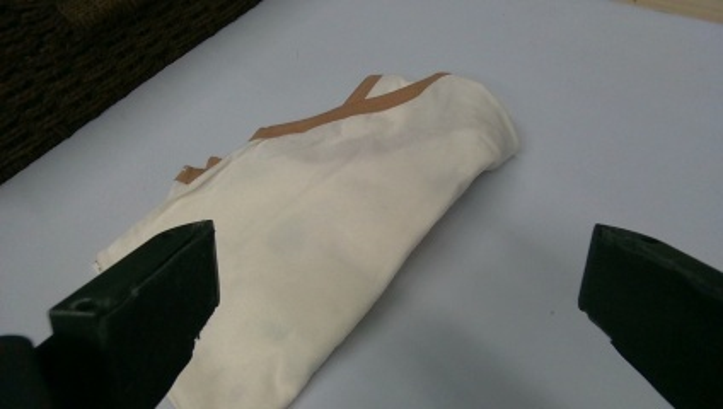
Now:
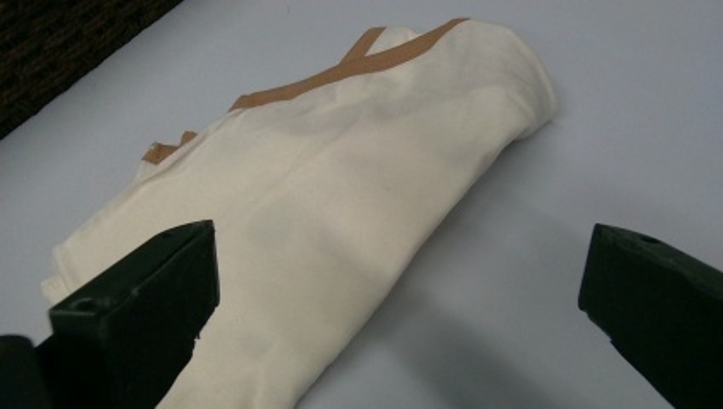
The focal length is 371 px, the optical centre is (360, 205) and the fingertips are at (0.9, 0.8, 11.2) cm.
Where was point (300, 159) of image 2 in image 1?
[312, 182]
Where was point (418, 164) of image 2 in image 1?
[408, 188]
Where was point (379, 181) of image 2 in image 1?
[377, 201]
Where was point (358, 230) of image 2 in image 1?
[360, 240]
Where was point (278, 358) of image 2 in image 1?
[296, 341]
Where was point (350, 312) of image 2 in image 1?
[354, 304]
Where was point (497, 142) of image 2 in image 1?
[470, 172]
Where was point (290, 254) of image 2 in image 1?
[304, 259]
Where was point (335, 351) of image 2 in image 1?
[342, 335]
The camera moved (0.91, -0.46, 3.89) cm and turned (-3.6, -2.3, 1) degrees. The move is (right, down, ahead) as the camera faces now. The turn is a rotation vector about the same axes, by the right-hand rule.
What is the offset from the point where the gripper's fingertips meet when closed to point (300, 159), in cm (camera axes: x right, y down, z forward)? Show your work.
Same point in image 1: (312, 182)
Lens distortion: small
Corrected for the turn = (312, 182) rotated by (3.6, 2.3, -1) degrees = (326, 159)
Disparity in x = 326 − 300 = 26 px
Pixels from centre = 326 − 360 = -34 px
Depth = (focal length × move right − pixels from centre × move ahead) ÷ disparity = (371 × 0.91 − (-34) × 3.89) ÷ 26 = (337.61 − (-132.26)) ÷ 26 = 469.87 ÷ 26 = 18.1 cm
Right of the camera = (x − centre x) × depth ÷ focal length = (300 − 360) × 18.1 ÷ 371 = -2.9 cm
Down from the camera = (y − centre y) × depth ÷ focal length = (159 − 205) × 18.1 ÷ 371 = -2.2 cm
Offset = (right, down, depth) − fingertips = (-2.9, -2.2, 18.1) − (0.9, 0.8, 11.2) = (-3.8, -3.0, 6.9) cm
If I closed now, would that point be between the fingertips? no
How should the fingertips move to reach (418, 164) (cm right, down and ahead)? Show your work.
Same point in image 1: (408, 188)
Lens distortion: small
Corrected for the turn = (408, 188) rotated by (3.6, 2.3, -1) degrees = (423, 163)
Disparity in x = 423 − 418 = 5 px, too small to triangulate
Depth ≈ 15.8 cm
Right of the camera = (x − centre x) × depth ÷ focal length = (418 − 360) × 15.8 ÷ 371 = 2.5 cm
Down from the camera = (y − centre y) × depth ÷ focal length = (164 − 205) × 15.8 ÷ 371 = -1.7 cm
Offset = (right, down, depth) − fingertips = (2.5, -1.7, 15.8) − (0.9, 0.8, 11.2) = (1.6, -2.5, 4.6) cm
If I closed now, would that point be between the fingertips? no
